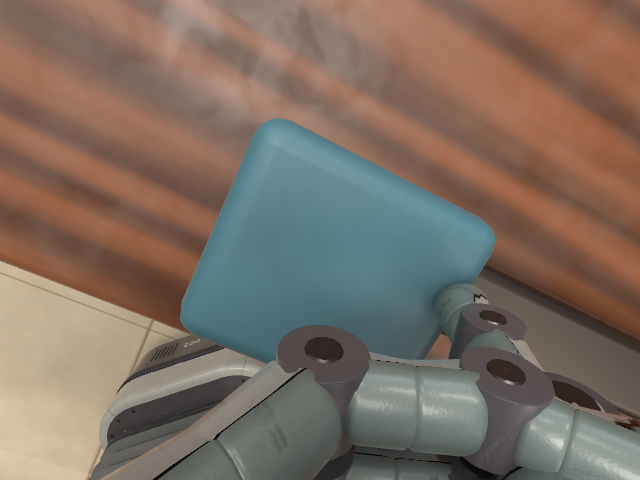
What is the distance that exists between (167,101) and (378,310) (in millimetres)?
172

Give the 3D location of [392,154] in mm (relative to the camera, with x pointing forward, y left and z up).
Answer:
(225, -45, 54)

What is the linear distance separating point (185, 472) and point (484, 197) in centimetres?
23.6

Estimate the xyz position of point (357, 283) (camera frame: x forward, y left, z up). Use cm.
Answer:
(13.1, -1.4, -1.6)

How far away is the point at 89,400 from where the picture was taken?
111.5 cm

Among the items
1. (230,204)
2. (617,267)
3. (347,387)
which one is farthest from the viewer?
(617,267)

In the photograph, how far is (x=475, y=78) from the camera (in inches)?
8.45

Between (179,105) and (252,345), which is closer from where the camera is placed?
(252,345)

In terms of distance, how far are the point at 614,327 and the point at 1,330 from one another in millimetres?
1385

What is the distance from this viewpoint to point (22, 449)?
1152 mm

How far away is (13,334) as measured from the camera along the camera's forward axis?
1040 mm

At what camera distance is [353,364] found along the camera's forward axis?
64mm

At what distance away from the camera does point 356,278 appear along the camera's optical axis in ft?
0.429

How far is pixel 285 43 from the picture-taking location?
0.204 meters

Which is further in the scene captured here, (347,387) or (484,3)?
(484,3)

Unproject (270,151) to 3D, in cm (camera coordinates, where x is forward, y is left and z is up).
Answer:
(11.7, 1.6, 2.9)

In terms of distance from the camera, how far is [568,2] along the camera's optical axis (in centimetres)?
20.6

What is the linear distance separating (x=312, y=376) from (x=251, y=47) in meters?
0.199

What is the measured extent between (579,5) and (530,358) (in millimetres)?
222

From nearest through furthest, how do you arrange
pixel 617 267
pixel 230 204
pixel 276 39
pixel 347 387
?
pixel 347 387 < pixel 230 204 < pixel 276 39 < pixel 617 267

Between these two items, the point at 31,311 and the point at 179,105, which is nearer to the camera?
the point at 179,105

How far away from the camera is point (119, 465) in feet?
2.449

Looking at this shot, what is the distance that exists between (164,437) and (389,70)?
2.843ft
